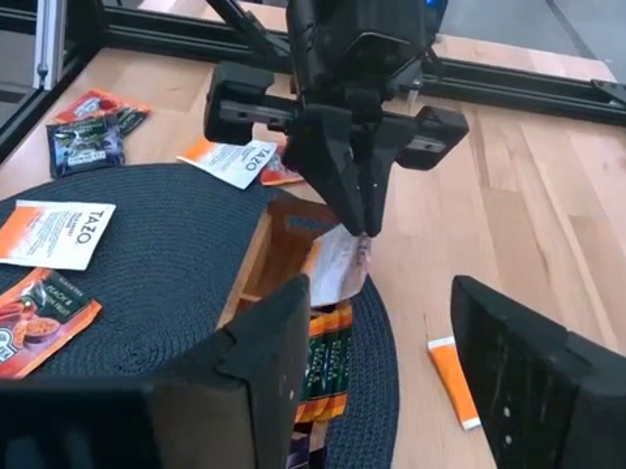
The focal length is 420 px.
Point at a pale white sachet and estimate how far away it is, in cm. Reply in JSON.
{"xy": [341, 266], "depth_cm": 25.7}
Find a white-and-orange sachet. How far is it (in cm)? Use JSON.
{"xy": [48, 233], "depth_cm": 33.8}
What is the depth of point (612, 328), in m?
0.367
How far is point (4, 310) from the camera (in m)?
0.295
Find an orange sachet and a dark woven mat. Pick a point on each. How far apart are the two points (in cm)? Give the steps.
Orange sachet: pixel (449, 379), depth ≈ 31.5 cm
Dark woven mat: pixel (159, 261), depth ≈ 34.5 cm
Difference in the image plane ≈ 24.5 cm
Depth difference = 34.5 - 31.5 = 3.0 cm
Total distance = sqrt(difference in the image plane^2 + depth difference^2) = sqrt(24.5^2 + 3.0^2) = 24.7 cm
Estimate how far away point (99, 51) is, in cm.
52.9
